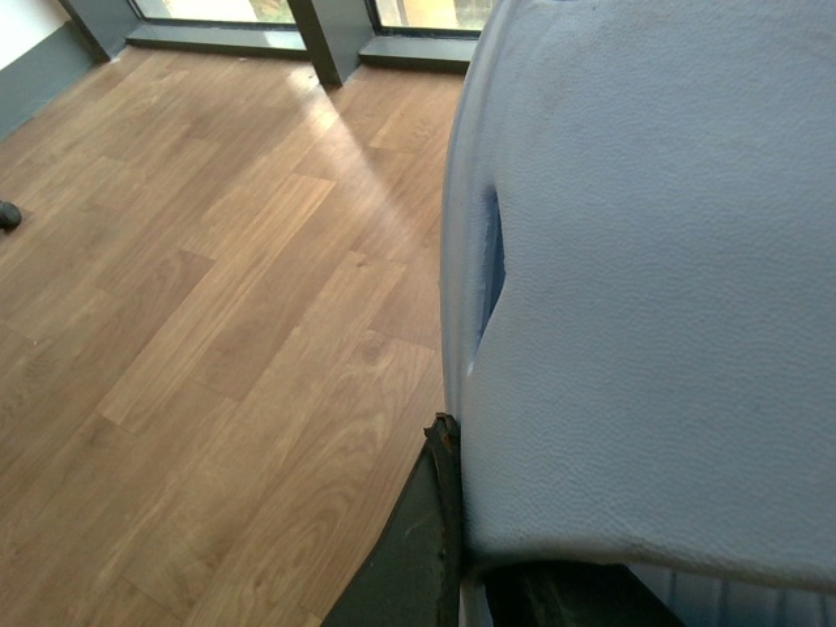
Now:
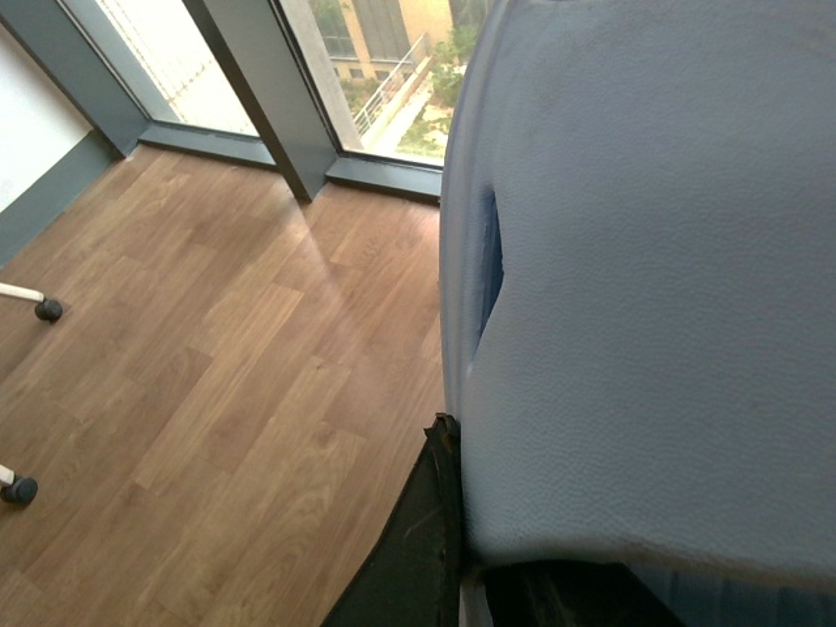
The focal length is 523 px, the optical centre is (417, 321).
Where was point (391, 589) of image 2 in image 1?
on the gripper
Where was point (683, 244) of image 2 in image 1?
moved
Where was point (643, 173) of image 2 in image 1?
moved
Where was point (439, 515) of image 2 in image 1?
on the gripper
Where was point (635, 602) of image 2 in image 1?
on the gripper
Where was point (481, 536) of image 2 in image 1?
on the gripper
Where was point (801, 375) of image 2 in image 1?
on the gripper
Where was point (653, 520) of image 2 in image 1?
on the gripper
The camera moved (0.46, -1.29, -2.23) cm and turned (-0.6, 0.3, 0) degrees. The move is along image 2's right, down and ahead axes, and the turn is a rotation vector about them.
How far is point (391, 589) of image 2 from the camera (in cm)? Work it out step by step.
Match in image 1: it moves with the camera, so can't triangulate
Depth ≈ 5.8 cm
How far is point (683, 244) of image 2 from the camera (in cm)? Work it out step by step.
Match in image 1: it moved, so can't triangulate
Depth ≈ 6.2 cm
